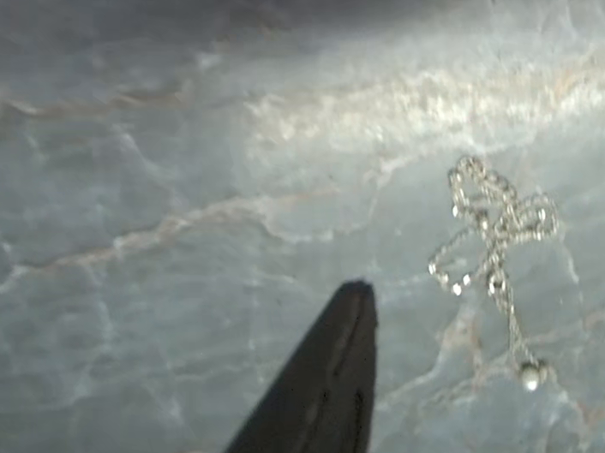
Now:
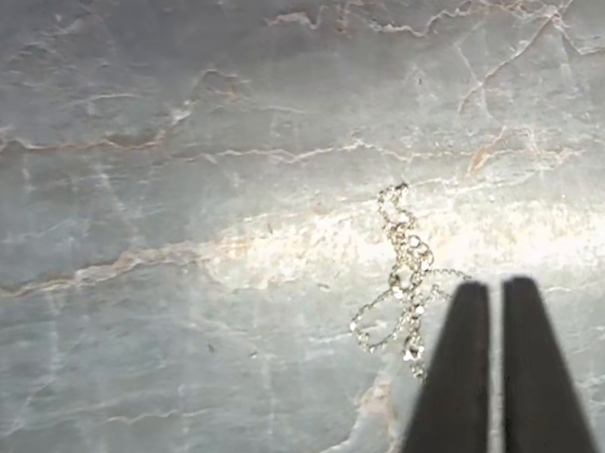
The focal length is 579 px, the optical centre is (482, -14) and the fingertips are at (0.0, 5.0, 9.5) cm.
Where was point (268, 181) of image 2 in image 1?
[322, 127]
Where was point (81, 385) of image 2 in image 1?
[142, 350]
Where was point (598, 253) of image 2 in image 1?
out of view
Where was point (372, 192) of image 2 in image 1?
[443, 130]
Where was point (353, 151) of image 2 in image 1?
[418, 85]
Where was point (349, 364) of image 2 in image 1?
[429, 302]
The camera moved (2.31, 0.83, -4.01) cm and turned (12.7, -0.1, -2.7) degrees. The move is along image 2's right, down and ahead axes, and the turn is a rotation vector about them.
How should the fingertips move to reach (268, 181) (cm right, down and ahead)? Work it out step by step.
In image 1: (322, 127)
Lens distortion: small
Corrected for the turn = (322, 127) rotated by (-12.7, 0.1, 2.7) degrees = (300, 264)
Parallax in y = 264 - 181 = 83 px
Pixels from centre = 264 - (-14) = 278 px
Depth = (focal length * move down - pixels from centre * move ahead) / parallax = (579 * 0.83 - 278 * (-4.01)) / 83 = (480.57 - (-1114.78)) / 83 = 1595.35 / 83 = 19.2 cm
Right of the camera ~ -7.1 cm
Down from the camera ~ 6.1 cm
From the fingertips = (right, down, depth) - fingertips = (-7.1, 6.1, 19.2) - (0.0, 5.0, 9.5) = (-7.1, 1.1, 9.7) cm
Between the fingers? no
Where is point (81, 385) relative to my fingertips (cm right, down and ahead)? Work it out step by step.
In image 1: (142, 350)
Lens distortion: small
Corrected for the turn = (142, 350) rotated by (-12.7, 0.1, 2.7) degrees = (56, 540)
Parallax in y = 540 - 385 = 155 px
Pixels from centre = 540 - (-14) = 554 px
Depth = (focal length * move down - pixels from centre * move ahead) / parallax = (579 * 0.83 - 554 * (-4.01)) / 155 = (480.57 - (-2221.54)) / 155 = 2702.11 / 155 = 17.4 cm
Right of the camera ~ -12.1 cm
Down from the camera ~ 11.3 cm
From the fingertips = (right, down, depth) - fingertips = (-12.1, 11.3, 17.4) - (0.0, 5.0, 9.5) = (-12.1, 6.3, 7.9) cm
Between the fingers? no
